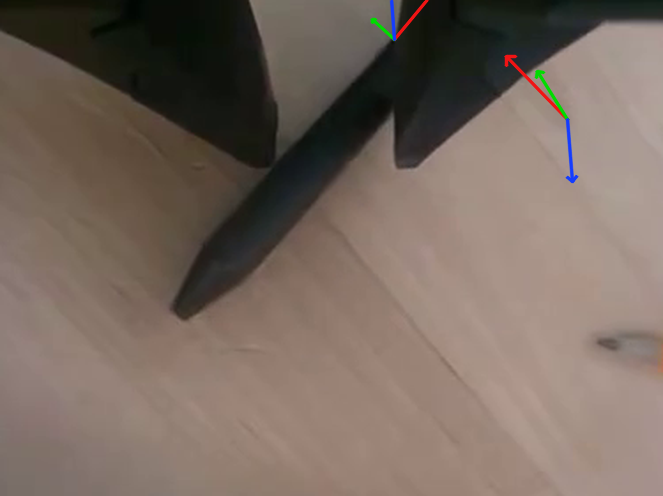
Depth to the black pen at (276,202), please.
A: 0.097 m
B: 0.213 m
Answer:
A: 0.097 m
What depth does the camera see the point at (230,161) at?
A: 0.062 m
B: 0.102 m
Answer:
B: 0.102 m
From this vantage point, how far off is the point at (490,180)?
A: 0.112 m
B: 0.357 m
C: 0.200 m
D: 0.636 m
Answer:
A: 0.112 m
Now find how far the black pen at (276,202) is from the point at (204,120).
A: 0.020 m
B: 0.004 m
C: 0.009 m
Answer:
A: 0.020 m
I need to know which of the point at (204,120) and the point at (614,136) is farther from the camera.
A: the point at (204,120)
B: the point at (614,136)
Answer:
B: the point at (614,136)
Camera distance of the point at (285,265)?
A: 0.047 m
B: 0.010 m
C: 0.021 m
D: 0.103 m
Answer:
D: 0.103 m
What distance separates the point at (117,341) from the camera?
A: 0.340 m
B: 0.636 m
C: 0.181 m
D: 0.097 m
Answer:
D: 0.097 m
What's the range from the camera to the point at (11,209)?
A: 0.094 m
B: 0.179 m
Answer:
A: 0.094 m
